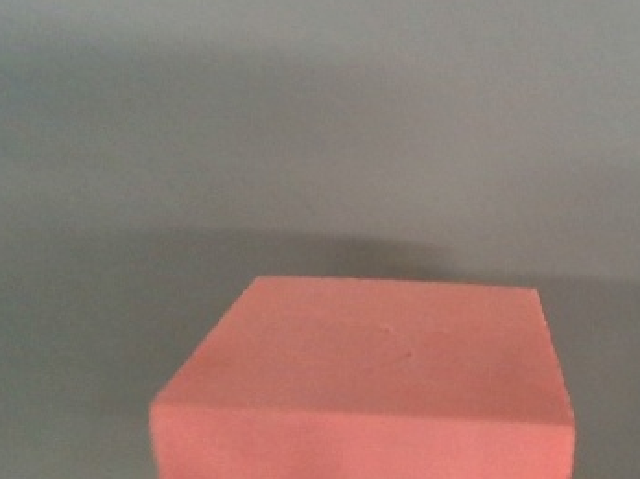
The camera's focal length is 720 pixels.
Depth of the orange block at pixel (x=369, y=419) from the viewer? Use a full sentence. Answer: In this image, the depth of the orange block at pixel (x=369, y=419) is roughly 0.105 m.
What's the 3D distance the orange block at pixel (x=369, y=419) to the surface at (x=390, y=257)? Use a full sentence. Answer: The real-world distance between the orange block at pixel (x=369, y=419) and the surface at (x=390, y=257) is approximately 0.108 m.
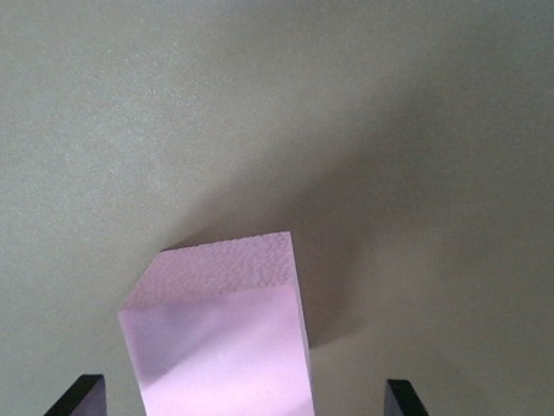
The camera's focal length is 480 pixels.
Depth of the pale pink block at pixel (x=221, y=346) from the viewer? Use a full sentence. Answer: In this image, the depth of the pale pink block at pixel (x=221, y=346) is roughly 0.160 m.
What's the 3D distance the surface at (x=259, y=120) to the pale pink block at pixel (x=221, y=346)? Use a full sentence. Answer: The real-world distance between the surface at (x=259, y=120) and the pale pink block at pixel (x=221, y=346) is approximately 0.092 m.
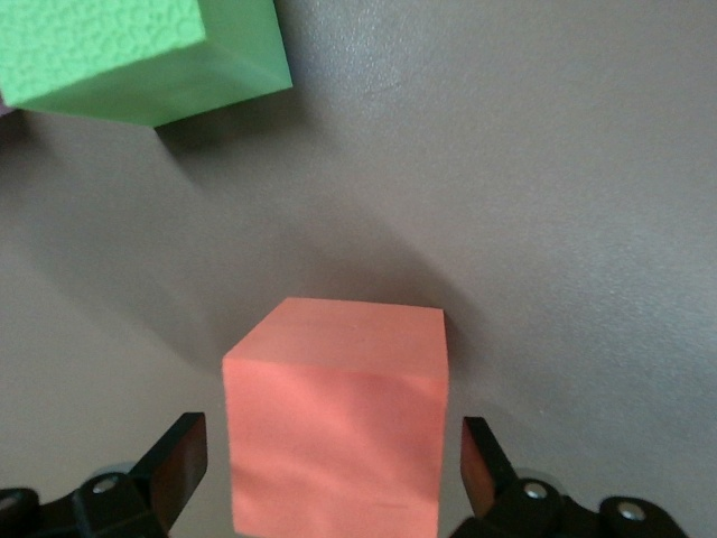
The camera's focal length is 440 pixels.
Depth of the orange block at pixel (x=337, y=430) from the viewer? Use a full sentence. Answer: In this image, the depth of the orange block at pixel (x=337, y=430) is roughly 0.117 m.
What's the 3D distance the orange block at pixel (x=337, y=430) to the surface at (x=551, y=276)? Use a full sentence. Answer: The real-world distance between the orange block at pixel (x=337, y=430) and the surface at (x=551, y=276) is approximately 0.095 m.
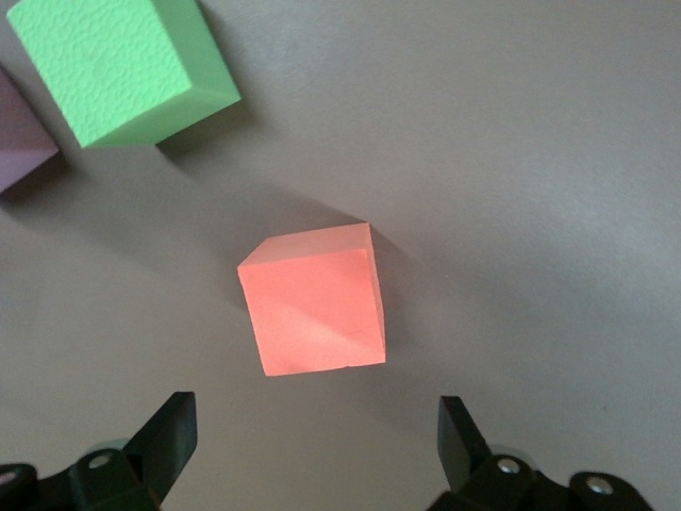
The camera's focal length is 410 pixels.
Depth of the surface at (x=574, y=245) from the viewer? Use a full sentence. Answer: In this image, the depth of the surface at (x=574, y=245) is roughly 0.236 m.
What's the 3D distance the orange block at pixel (x=315, y=303) to the surface at (x=44, y=211)? Use a full sentence. Answer: The real-world distance between the orange block at pixel (x=315, y=303) and the surface at (x=44, y=211) is approximately 0.194 m.
